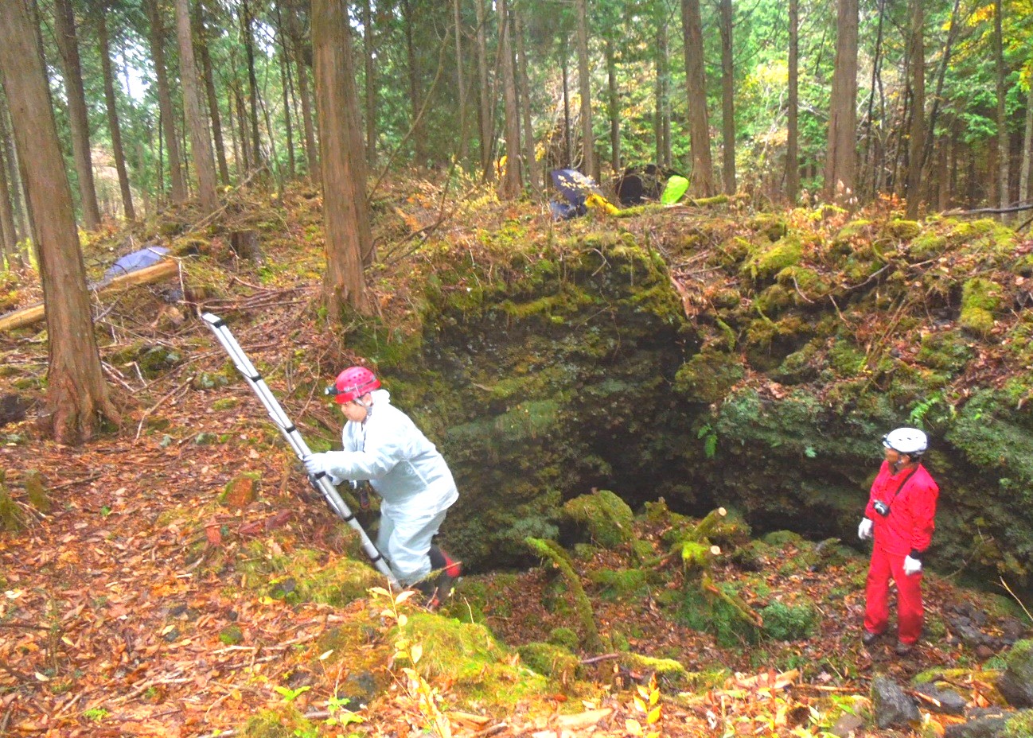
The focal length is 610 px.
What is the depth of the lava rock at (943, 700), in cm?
338.1
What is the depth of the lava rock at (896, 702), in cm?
312.9
